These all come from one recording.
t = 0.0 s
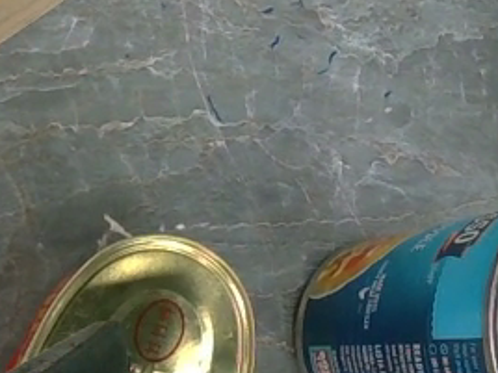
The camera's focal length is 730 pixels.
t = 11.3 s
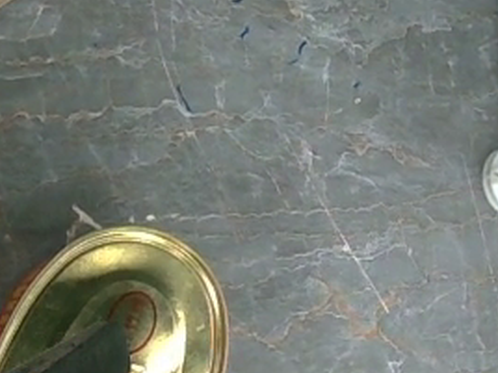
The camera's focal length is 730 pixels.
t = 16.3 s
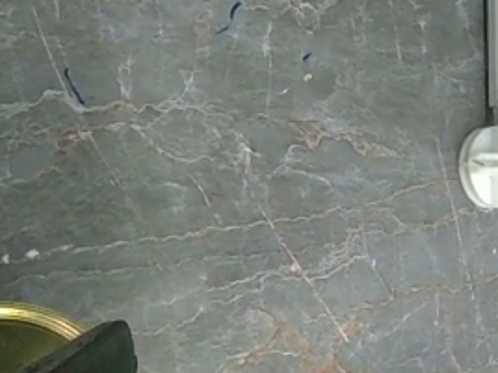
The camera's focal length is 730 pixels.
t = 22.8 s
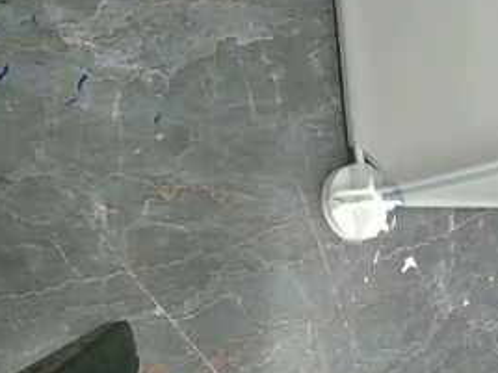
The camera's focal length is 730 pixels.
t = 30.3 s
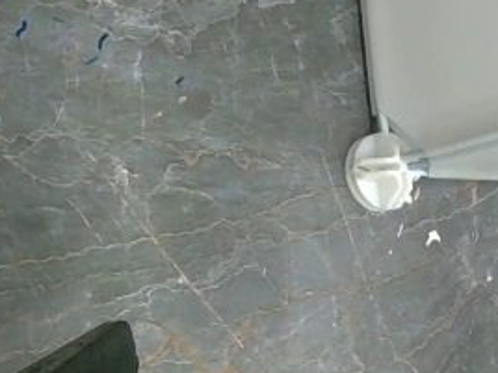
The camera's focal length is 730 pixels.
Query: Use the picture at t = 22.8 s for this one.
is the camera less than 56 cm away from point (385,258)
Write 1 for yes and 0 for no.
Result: 1
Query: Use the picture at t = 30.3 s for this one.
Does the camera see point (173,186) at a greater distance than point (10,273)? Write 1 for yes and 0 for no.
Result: 1
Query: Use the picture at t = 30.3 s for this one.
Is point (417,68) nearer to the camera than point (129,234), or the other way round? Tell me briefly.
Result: Closer: point (129,234)
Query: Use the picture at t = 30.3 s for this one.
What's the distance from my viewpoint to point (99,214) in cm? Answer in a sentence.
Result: It's 26.1 cm away.
